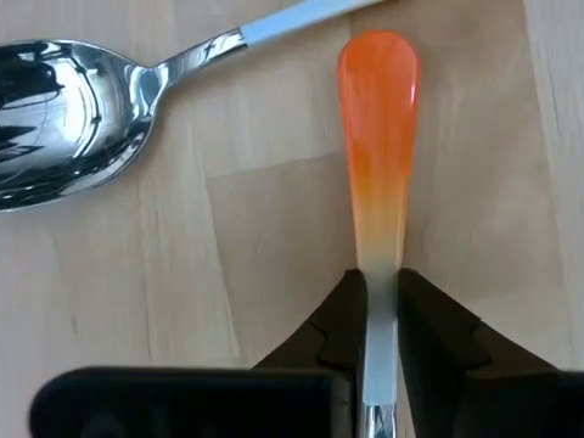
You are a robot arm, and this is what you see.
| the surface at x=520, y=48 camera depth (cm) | 10.3 |
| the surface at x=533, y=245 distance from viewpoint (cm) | 10.5 |
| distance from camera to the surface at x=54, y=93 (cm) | 10.2 |
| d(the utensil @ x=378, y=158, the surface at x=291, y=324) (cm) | 5.3 |
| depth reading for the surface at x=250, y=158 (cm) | 11.2 |
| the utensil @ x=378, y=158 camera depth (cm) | 10.1 |
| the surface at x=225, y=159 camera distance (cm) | 11.3 |
